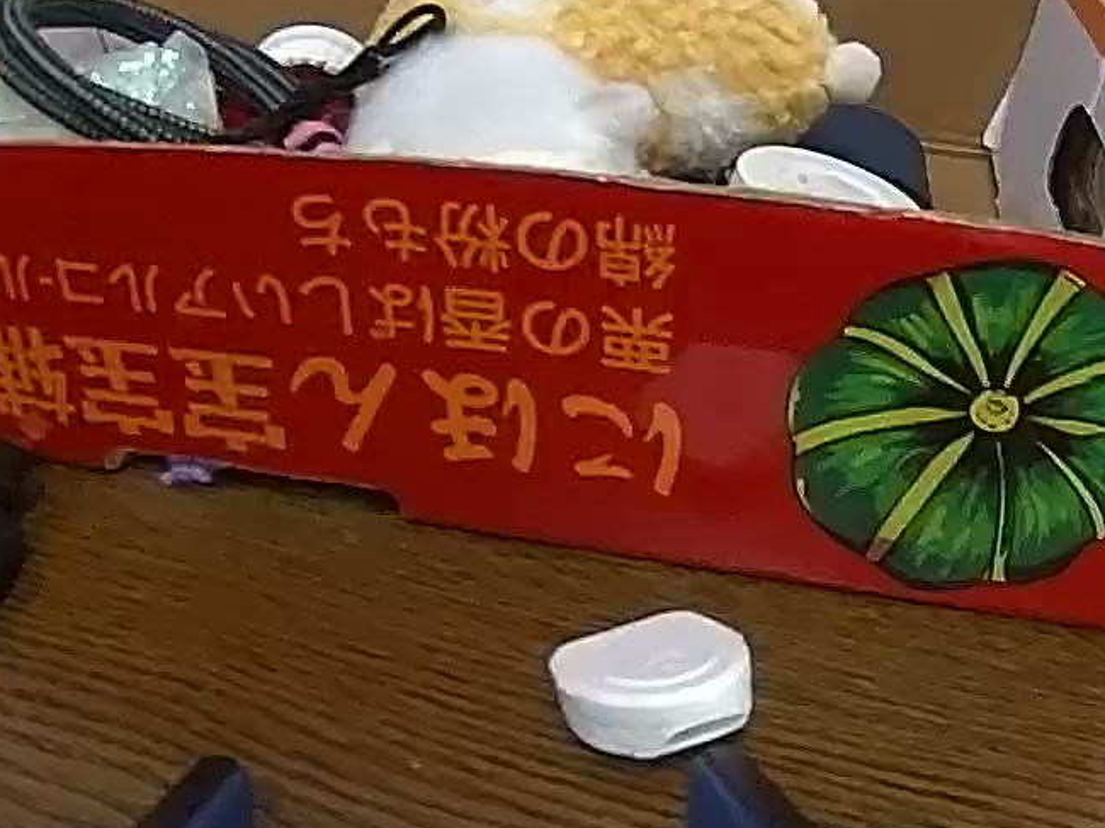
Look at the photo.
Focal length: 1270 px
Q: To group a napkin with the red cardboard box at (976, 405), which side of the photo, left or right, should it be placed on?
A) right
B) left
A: A
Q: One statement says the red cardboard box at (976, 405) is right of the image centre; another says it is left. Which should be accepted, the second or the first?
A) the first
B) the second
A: A
